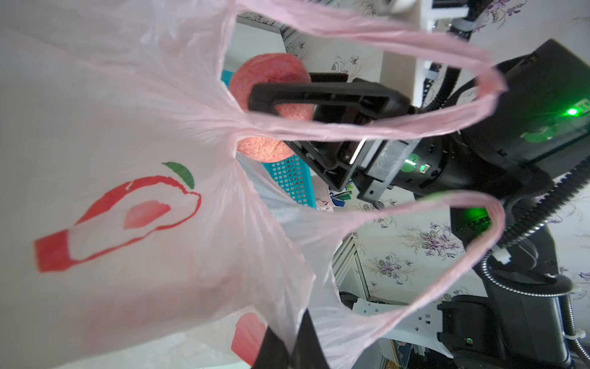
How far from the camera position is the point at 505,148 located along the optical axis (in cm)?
13.9

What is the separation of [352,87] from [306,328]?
0.10m

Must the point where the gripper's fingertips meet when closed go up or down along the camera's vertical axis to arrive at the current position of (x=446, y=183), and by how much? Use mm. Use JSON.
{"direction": "up", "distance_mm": 49}

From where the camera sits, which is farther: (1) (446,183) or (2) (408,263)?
(2) (408,263)

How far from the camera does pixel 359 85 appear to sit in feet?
0.36

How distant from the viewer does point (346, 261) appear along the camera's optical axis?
78.4cm

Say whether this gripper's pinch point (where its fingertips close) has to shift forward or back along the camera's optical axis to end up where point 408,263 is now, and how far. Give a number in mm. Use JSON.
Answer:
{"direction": "forward", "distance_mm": 653}

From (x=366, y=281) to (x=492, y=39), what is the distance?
81.9 cm

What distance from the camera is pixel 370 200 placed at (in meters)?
0.14

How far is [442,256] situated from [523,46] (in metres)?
0.55

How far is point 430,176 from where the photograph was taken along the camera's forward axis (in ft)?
0.53

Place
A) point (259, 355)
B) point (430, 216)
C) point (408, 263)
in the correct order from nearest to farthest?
1. point (259, 355)
2. point (430, 216)
3. point (408, 263)

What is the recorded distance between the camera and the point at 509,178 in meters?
0.15

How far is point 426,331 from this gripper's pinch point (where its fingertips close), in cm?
40.3

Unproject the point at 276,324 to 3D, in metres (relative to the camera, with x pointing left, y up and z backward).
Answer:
(0.005, -0.046, -0.072)

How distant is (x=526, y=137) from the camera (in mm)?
130

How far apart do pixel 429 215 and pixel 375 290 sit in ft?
1.29

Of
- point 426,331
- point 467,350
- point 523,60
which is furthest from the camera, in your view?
point 426,331

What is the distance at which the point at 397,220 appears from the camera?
72.4cm

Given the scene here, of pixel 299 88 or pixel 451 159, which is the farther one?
pixel 451 159

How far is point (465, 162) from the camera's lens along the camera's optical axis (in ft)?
0.53

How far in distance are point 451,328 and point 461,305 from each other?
39 millimetres

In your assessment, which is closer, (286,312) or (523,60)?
(286,312)

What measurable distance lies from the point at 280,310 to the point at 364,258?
860 mm

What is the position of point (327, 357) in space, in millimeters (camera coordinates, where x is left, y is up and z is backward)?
(-31, -143, -180)

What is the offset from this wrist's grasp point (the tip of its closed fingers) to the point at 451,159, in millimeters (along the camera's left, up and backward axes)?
(-123, 67, -64)

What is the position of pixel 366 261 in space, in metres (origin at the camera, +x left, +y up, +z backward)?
(-0.304, -0.303, -0.845)
